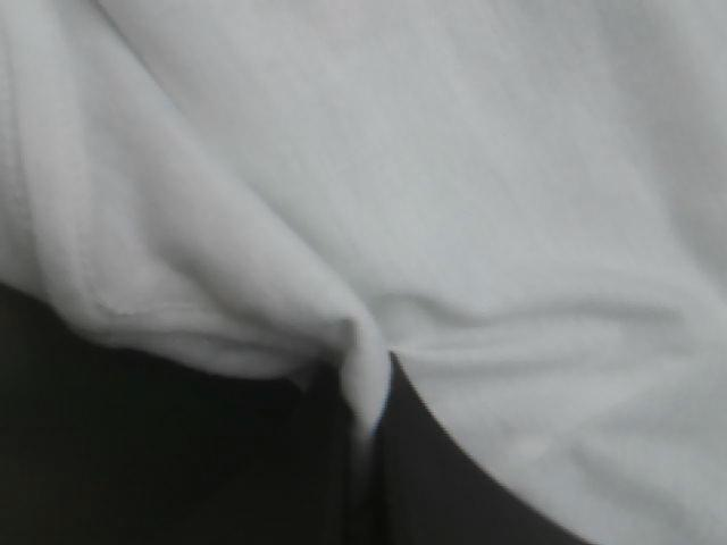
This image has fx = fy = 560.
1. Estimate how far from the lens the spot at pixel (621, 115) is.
Roughly 0.135 m from the viewpoint.
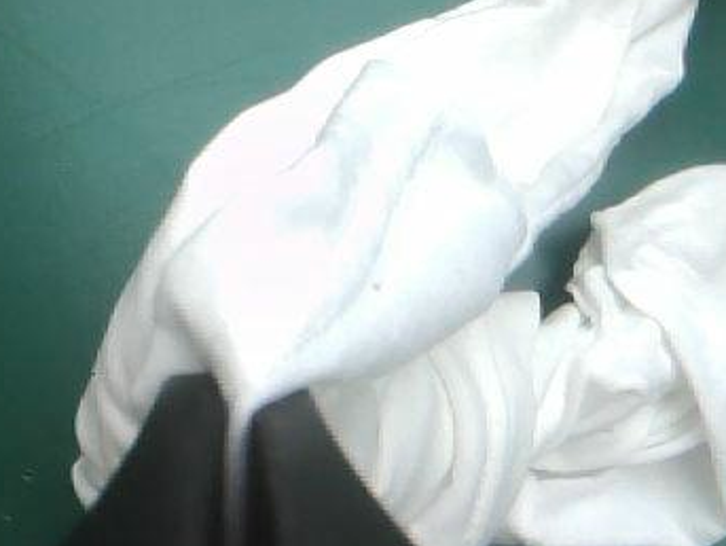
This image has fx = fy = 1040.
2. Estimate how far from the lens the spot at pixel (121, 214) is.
Roughly 0.349 m from the viewpoint.
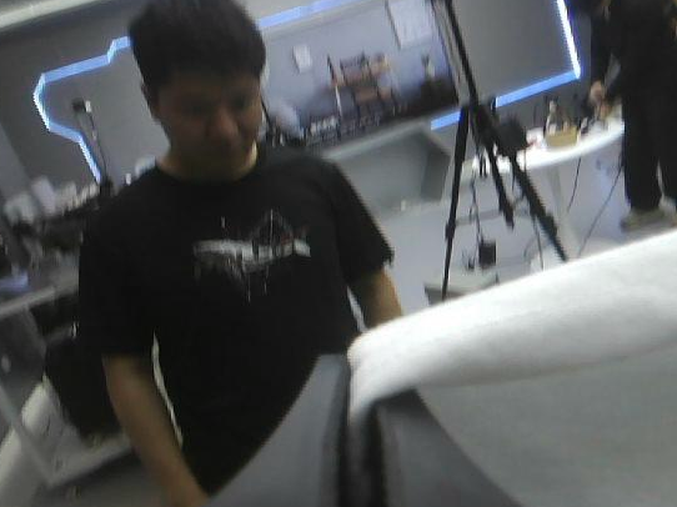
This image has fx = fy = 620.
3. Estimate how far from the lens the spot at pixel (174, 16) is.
Roughly 0.650 m from the viewpoint.
